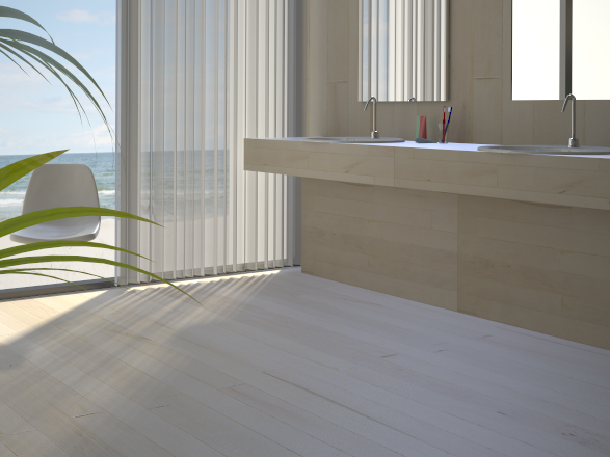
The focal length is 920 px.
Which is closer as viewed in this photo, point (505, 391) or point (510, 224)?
point (505, 391)

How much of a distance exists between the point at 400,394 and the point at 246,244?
2.23 metres

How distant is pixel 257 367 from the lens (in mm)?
3427

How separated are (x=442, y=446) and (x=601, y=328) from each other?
135 cm

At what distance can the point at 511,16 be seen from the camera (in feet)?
13.6

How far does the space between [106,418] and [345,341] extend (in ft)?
4.05

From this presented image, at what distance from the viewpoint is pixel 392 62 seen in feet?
15.6

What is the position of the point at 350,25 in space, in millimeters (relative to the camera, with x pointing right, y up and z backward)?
(256, 1122, -5022)

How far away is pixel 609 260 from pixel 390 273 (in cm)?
128

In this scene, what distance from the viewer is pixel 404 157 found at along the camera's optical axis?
3996 mm

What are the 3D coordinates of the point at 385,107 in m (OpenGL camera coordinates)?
(0.42, 0.64, -4.85)

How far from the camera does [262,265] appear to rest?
5260 mm

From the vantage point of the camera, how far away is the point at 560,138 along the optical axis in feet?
13.1

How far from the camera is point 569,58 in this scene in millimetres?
3914

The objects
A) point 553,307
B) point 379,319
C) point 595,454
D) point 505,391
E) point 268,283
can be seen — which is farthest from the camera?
point 268,283

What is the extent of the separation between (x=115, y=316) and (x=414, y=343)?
134 cm

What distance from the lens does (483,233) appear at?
13.8 feet

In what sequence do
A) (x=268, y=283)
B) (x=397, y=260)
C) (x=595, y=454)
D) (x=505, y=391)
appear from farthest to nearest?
(x=268, y=283) → (x=397, y=260) → (x=505, y=391) → (x=595, y=454)

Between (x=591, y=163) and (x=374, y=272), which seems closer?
(x=591, y=163)

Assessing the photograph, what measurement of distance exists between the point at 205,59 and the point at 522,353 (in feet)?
7.59

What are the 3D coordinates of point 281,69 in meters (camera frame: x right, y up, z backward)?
(-0.13, 0.91, -5.18)

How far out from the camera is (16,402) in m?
2.98
